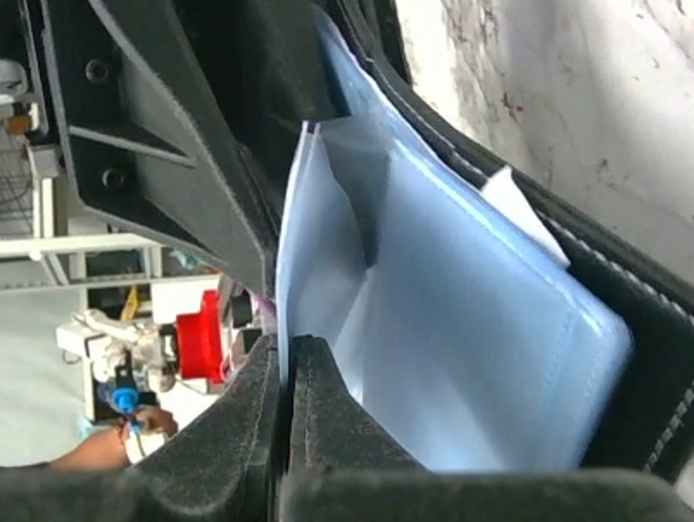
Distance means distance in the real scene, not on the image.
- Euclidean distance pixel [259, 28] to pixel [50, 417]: 2.57 m.
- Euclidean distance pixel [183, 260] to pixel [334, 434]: 2.27 m.
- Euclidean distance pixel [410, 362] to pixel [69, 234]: 2.11 m.
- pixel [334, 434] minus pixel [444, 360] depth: -0.04 m.
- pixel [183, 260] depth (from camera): 2.29 m.
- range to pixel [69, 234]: 2.06 m.
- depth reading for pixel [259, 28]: 0.16 m.
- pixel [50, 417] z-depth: 2.42 m.
